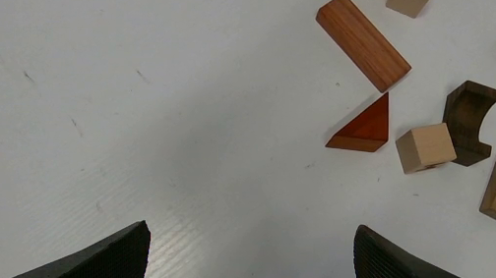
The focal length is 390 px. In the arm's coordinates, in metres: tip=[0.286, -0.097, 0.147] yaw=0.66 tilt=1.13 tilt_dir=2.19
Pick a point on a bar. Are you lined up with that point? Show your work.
Bar: pixel (364, 42)
Spot straight below the gripper: (240, 255)
Offset right in the image: about 0.099 m
Offset up in the image: about 0.176 m
Image right, in the arm's axes = (cos(yaw), sin(yaw)) = (cos(0.66), sin(0.66)) = (0.790, 0.613)
Image up, in the arm's axes = (-sin(yaw), cos(yaw)) = (-0.613, 0.790)
Move = offset right * image right + offset up * image up = 0.099 * (0.790, 0.613) + 0.176 * (-0.613, 0.790) = (-0.030, 0.200) m
Target = tip + move = (0.286, -0.097) + (-0.030, 0.200) = (0.256, 0.103) m
Length of the move = sqrt((-0.030)^2 + 0.200^2) = 0.202 m
Lined up (within 0.02 m)? 0.202 >= 0.02, so no
